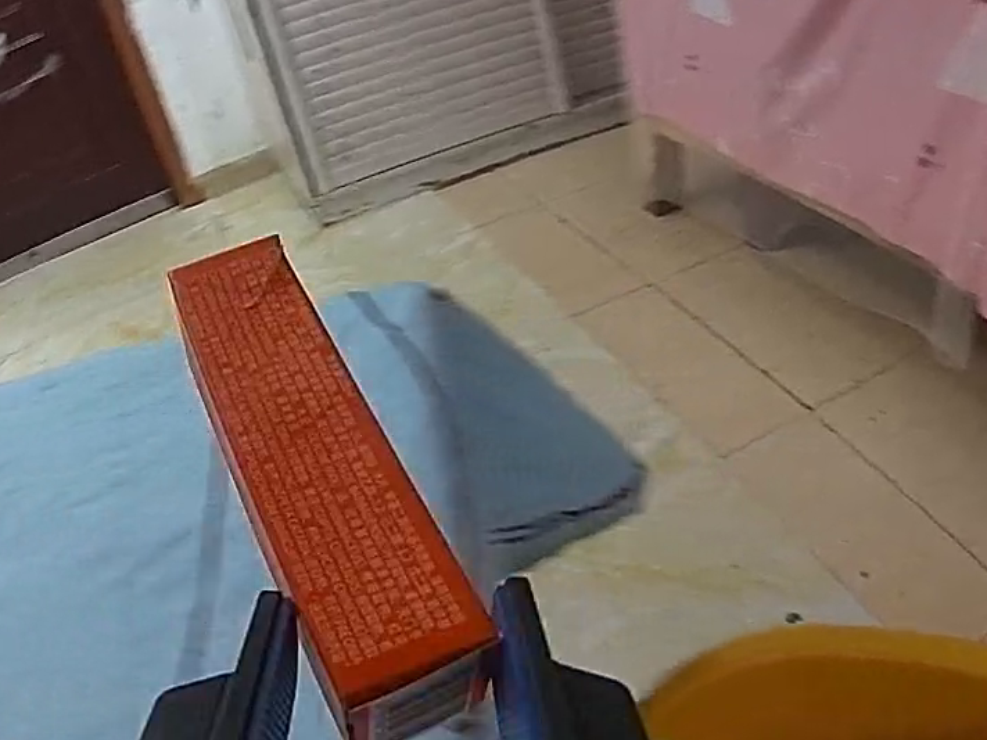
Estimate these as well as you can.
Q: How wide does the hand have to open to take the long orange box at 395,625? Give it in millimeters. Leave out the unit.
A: 24
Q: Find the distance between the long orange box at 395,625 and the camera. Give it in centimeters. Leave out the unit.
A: 11.1
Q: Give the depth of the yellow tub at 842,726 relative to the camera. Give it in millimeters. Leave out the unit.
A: 299
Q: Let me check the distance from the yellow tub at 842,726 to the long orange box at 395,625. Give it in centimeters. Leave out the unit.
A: 28.5
